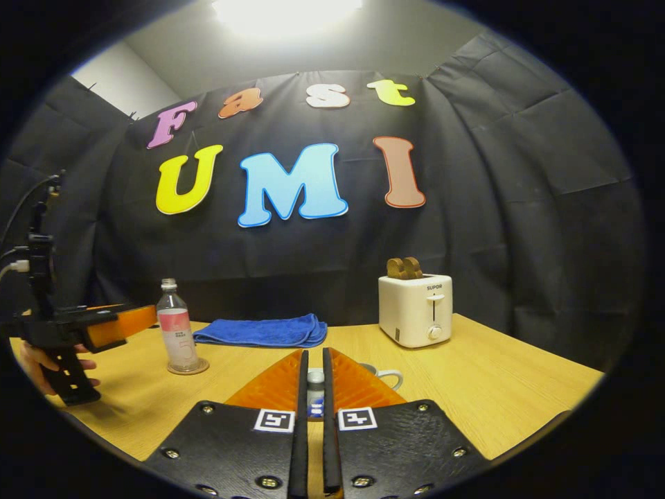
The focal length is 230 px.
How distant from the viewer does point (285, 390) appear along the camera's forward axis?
86mm

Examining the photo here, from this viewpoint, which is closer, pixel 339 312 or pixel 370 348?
pixel 370 348

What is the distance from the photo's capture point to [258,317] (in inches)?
25.66

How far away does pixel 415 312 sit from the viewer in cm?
40.9

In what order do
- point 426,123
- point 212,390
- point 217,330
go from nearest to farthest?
point 212,390, point 217,330, point 426,123

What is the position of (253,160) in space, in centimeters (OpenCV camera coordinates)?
(-27.2, -35.8, 68.8)

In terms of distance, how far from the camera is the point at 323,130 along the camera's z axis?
72.3cm

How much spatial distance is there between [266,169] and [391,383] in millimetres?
748

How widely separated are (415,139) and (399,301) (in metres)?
0.703

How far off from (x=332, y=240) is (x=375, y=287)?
0.205m

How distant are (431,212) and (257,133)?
0.721m

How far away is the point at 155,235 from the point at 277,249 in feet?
1.620

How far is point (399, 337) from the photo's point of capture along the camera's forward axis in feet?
1.422

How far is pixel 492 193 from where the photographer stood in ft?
2.000

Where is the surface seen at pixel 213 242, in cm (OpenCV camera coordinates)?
(-38.8, -2.6, 64.9)

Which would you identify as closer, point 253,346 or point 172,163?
point 253,346

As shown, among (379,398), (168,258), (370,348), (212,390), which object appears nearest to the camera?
(379,398)

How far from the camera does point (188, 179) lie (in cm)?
67.1

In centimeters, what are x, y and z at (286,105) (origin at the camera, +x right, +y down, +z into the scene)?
(-17.8, -69.8, 74.8)

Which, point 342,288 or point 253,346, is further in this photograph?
point 342,288

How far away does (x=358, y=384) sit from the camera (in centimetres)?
9.2

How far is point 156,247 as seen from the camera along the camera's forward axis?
2.070 feet

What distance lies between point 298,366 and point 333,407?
4.4 cm
